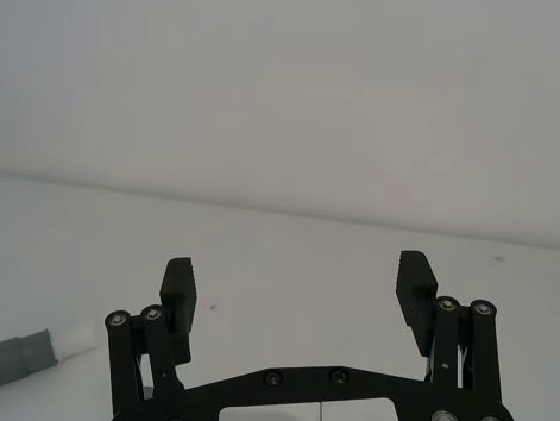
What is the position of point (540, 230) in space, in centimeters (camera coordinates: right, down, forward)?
(24.9, 1.9, 44.3)

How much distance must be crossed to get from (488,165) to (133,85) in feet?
1.13

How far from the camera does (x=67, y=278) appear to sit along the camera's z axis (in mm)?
371

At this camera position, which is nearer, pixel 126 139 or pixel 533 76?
pixel 533 76

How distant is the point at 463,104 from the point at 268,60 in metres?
0.17

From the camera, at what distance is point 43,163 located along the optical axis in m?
0.54

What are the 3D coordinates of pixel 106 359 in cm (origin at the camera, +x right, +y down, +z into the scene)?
(-11.6, 10.0, 30.7)

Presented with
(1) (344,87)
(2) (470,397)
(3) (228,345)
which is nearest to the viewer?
(2) (470,397)

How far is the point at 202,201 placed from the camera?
1.700 ft

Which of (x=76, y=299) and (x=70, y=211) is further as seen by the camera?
(x=70, y=211)

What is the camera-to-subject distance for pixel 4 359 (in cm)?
28.1

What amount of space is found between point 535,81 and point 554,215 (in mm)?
132

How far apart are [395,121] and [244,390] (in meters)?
0.35

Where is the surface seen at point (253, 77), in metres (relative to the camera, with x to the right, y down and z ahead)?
(-0.024, -0.122, 0.431)

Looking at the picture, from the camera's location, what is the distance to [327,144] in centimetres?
44.9

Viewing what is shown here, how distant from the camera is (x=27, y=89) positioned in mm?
493

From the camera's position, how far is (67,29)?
0.45 metres

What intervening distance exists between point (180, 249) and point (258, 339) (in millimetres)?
124

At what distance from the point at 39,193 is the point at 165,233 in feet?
0.52

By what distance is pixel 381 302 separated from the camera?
1.209ft

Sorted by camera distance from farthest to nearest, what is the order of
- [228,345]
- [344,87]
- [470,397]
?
[344,87] > [228,345] > [470,397]

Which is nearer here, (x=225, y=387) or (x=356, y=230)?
(x=225, y=387)

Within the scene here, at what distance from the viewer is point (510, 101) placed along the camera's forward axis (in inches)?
15.38
